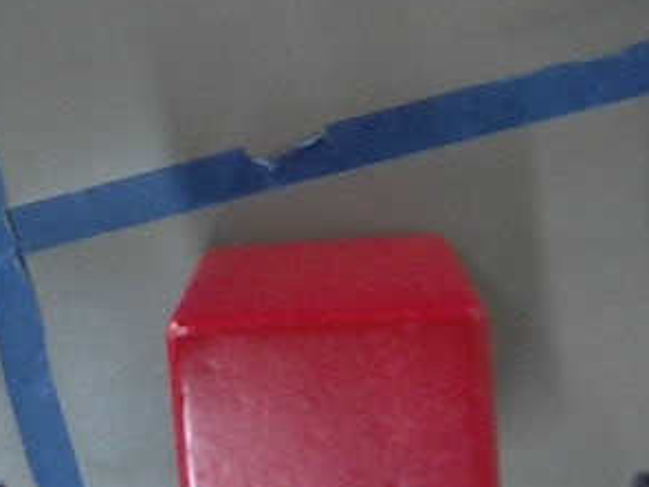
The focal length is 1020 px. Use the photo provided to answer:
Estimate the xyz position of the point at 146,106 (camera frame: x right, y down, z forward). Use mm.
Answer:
(-35, -27, 198)

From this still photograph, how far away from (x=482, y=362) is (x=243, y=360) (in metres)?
0.037

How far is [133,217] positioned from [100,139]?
0.017 meters

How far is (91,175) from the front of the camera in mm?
201

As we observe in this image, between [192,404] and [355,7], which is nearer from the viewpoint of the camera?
[192,404]

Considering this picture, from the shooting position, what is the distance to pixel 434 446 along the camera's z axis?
16.1 centimetres

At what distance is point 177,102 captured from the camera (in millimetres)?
198

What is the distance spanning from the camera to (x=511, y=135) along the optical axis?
19.9 cm

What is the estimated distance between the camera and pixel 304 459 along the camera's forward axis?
162 millimetres

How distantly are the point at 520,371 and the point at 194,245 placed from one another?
2.73 inches

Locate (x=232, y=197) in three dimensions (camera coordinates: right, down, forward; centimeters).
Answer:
(-1.8, -0.9, 20.2)

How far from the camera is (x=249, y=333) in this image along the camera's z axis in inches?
6.28

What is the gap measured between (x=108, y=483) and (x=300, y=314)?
0.078 m

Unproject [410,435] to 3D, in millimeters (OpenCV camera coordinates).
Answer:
(13, 29, 161)

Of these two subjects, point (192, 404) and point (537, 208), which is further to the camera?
point (537, 208)

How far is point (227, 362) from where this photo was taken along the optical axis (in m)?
0.160

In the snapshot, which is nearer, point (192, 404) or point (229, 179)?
point (192, 404)

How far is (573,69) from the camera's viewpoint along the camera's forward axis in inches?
7.72

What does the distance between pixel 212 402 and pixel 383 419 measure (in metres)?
0.027

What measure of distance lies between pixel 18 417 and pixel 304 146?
8.2cm

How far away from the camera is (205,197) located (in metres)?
0.202
